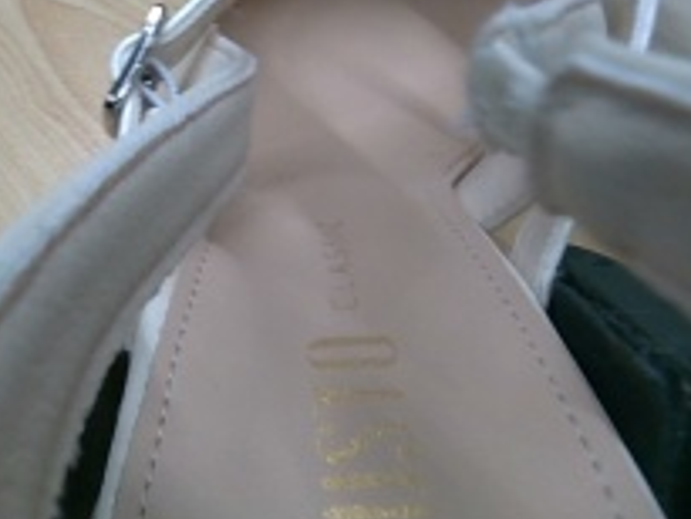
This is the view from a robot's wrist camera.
Along the camera's viewing axis, how much farther is the spot at pixel (35, 1) than the spot at pixel (662, 21), in inches? No need to be exact. Just the number. 3
Between the spot at pixel (58, 79) and the spot at pixel (662, 21), what's the distance, in inches? No need to be exact. Just the number. 5
Depth to the spot at pixel (15, 55), please. In inches, please. No need to be exact. Just the number. 7
How far off is the spot at pixel (58, 79) from whoever took this picture, in inches? No need to be exact. Just the number. 7
